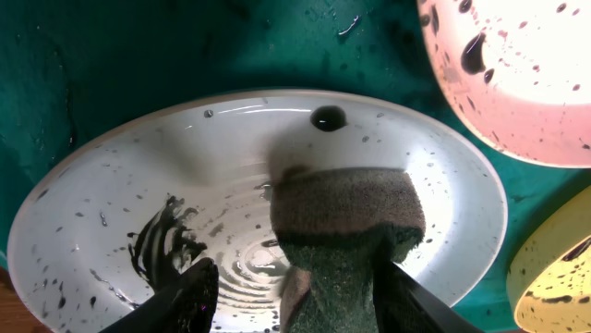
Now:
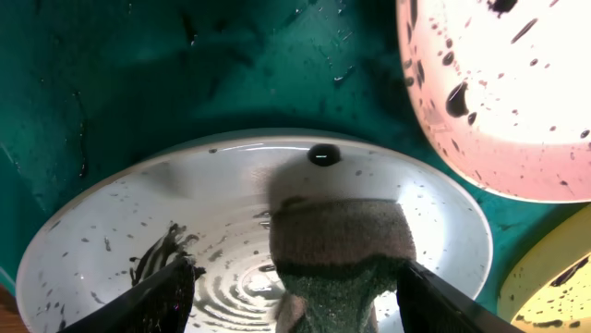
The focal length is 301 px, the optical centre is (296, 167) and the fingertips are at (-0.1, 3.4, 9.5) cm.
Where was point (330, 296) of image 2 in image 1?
[335, 266]
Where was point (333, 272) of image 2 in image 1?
[337, 241]
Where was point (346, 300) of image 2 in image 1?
[352, 270]
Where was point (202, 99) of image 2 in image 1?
[196, 57]
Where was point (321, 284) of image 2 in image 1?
[325, 254]
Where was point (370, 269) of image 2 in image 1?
[377, 237]
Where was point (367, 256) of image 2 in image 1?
[374, 225]
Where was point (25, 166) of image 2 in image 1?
[9, 134]
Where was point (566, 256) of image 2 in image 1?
[580, 229]
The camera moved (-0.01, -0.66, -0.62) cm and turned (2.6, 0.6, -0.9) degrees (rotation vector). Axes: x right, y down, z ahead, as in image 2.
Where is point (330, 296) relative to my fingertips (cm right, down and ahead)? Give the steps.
Match in image 1: (335, 266)
Lens distortion: small
Corrected for the turn = (335, 266) rotated by (-2.6, -0.6, 0.9) degrees = (331, 282)
Shift in y = 282 − 296 = -14 px
Pixels from centre = 282 − 167 = 115 px
Depth = (focal length × move down − pixels from centre × move ahead) ÷ shift = (301 × (-0.66) − 115 × (-0.62)) ÷ (-14) = (-198.66 − (-71.3)) ÷ (-14) = -127.36 ÷ (-14) = 9.1 cm
Right of the camera = (x − centre x) × depth ÷ focal length = (330 − 296) × 9.1 ÷ 301 = 1.0 cm
Down from the camera = (y − centre y) × depth ÷ focal length = (296 − 167) × 9.1 ÷ 301 = 3.9 cm
Offset = (right, down, depth) − fingertips = (1.0, 3.9, 9.1) − (-0.1, 3.4, 9.5) = (1.1, 0.5, -0.4) cm
Would the fingertips close on that exact spot? yes
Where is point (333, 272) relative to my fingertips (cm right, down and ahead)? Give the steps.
Match in image 1: (337, 241)
Lens distortion: small
Corrected for the turn = (337, 241) rotated by (-2.6, -0.6, 0.9) degrees = (333, 256)
Shift in y = 256 − 272 = -16 px
Pixels from centre = 256 − 167 = 89 px
Depth = (focal length × move down − pixels from centre × move ahead) ÷ shift = (301 × (-0.66) − 89 × (-0.62)) ÷ (-16) = (-198.66 − (-55.18)) ÷ (-16) = -143.48 ÷ (-16) = 9.0 cm
Right of the camera = (x − centre x) × depth ÷ focal length = (333 − 296) × 9.0 ÷ 301 = 1.1 cm
Down from the camera = (y − centre y) × depth ÷ focal length = (272 − 167) × 9.0 ÷ 301 = 3.1 cm
Offset = (right, down, depth) − fingertips = (1.1, 3.1, 9.0) − (-0.1, 3.4, 9.5) = (1.2, -0.3, -0.5) cm
Would the fingertips close on that exact spot? yes
